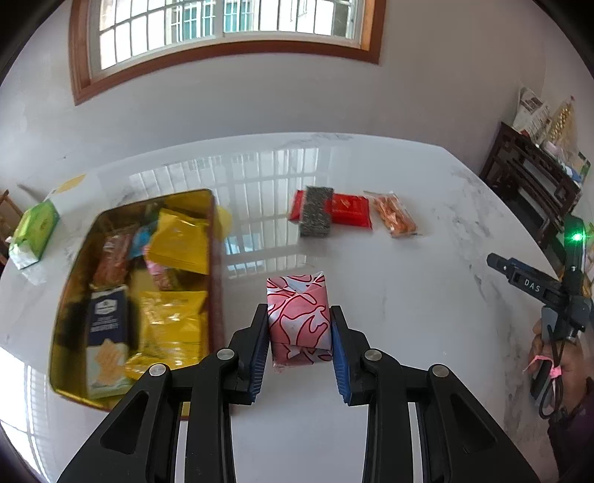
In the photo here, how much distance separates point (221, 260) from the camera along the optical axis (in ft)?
0.799

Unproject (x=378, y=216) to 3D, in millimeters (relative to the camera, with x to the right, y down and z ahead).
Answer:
(115, -51, 310)

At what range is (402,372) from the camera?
6.3cm

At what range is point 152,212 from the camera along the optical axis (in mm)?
245

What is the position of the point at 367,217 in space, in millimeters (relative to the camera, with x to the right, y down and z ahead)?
(93, -46, 293)

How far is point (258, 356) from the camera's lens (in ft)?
0.265

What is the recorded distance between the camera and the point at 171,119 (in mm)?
804

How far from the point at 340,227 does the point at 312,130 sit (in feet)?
3.160

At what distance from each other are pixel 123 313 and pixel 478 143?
7.399 feet

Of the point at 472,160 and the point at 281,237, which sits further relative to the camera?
the point at 472,160

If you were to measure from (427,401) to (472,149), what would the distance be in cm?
210.6

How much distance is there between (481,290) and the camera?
0.231 meters

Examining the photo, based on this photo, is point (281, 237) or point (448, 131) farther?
point (448, 131)

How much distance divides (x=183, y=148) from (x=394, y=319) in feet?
1.746

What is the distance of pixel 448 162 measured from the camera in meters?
0.504

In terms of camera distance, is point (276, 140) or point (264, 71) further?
point (264, 71)

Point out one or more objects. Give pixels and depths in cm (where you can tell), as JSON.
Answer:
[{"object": "green packet", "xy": [33, 230]}, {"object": "white marble table", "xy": [427, 315], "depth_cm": 20.9}, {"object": "clear orange packet", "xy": [395, 217]}, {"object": "dark wooden sideboard", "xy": [531, 178]}, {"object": "gold tin", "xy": [208, 260], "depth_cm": 17.8}, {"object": "pink-and-white wrapped snack block", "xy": [299, 319], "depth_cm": 10.5}]

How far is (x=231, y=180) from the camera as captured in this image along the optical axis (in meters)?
0.353
